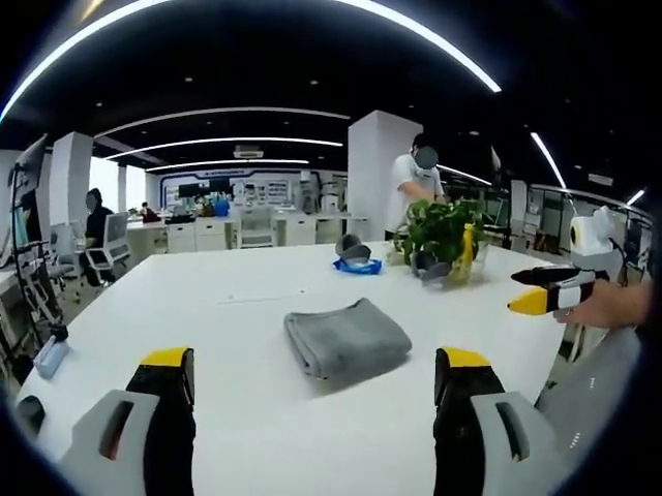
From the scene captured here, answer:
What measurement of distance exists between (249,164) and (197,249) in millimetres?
3708

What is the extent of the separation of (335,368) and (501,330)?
1.345ft

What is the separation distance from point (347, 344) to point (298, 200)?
3.611 metres

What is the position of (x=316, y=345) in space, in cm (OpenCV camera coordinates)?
(-1.1, 13.9, 30.5)

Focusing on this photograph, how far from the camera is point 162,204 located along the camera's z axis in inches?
196.54

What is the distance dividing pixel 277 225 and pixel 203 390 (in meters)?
2.790

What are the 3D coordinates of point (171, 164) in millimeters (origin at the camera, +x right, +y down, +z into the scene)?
(-4436, -2538, 4887)

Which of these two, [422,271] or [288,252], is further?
[288,252]

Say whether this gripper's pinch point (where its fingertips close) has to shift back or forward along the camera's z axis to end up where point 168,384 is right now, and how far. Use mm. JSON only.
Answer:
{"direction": "back", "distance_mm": 66}

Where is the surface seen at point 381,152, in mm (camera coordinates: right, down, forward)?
(945, -1629, 3246)

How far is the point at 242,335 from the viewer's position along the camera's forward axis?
38.9cm

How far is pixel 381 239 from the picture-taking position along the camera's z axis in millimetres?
3284

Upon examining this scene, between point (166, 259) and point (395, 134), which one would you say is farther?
point (395, 134)

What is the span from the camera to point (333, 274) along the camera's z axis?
76.2 centimetres

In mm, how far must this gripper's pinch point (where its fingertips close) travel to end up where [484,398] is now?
97

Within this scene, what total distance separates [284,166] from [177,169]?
10.568 feet

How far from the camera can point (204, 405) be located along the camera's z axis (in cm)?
20.9

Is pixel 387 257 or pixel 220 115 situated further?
pixel 220 115

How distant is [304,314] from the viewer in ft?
1.336

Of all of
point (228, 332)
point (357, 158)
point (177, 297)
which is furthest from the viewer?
point (357, 158)

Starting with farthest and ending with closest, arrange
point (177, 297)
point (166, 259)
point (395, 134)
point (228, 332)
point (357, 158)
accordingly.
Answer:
point (357, 158)
point (395, 134)
point (166, 259)
point (177, 297)
point (228, 332)

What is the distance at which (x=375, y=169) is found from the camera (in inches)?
130.77

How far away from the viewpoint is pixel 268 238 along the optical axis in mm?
2790

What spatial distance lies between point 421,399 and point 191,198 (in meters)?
6.145

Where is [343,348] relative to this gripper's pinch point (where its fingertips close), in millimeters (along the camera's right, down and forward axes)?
(33, 91, 174)

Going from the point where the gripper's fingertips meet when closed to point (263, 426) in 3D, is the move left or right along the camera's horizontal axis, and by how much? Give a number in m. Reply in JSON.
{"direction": "left", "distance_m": 0.071}

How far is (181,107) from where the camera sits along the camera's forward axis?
265.4 cm
